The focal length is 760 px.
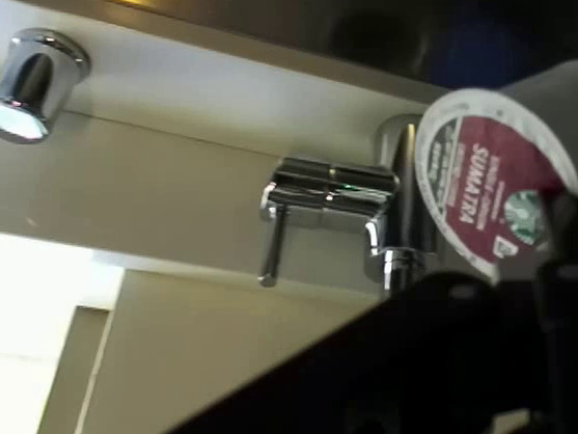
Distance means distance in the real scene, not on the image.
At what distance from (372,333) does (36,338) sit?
2.258 ft

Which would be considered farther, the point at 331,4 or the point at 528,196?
the point at 331,4

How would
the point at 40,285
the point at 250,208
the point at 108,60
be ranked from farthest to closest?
the point at 40,285 > the point at 250,208 > the point at 108,60

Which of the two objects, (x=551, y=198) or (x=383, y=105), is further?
(x=383, y=105)

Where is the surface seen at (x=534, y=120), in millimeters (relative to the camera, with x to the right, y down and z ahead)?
(54, -21, 161)

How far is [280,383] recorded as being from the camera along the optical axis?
0.334ft

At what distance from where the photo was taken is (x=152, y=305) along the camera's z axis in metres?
0.56

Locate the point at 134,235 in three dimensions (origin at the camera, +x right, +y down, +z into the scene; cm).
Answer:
(-10.1, 1.1, 54.7)

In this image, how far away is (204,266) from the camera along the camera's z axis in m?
0.55

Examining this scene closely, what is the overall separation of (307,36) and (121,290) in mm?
218

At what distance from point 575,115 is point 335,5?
0.41 m

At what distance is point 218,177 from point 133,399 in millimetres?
160

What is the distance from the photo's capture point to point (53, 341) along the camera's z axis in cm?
75.5

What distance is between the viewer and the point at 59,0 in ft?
1.59

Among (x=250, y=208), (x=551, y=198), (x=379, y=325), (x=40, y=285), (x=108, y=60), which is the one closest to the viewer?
(x=379, y=325)

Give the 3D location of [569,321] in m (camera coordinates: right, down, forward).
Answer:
(0.039, 0.015, 0.104)

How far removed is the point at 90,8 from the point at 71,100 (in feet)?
0.28

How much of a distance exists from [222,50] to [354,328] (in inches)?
16.25

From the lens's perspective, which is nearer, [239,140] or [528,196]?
[528,196]

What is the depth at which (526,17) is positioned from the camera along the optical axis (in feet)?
2.01

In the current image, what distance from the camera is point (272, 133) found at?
0.57 metres

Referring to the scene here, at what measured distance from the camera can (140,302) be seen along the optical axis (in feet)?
1.85

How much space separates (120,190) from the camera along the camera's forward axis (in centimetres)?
55.6
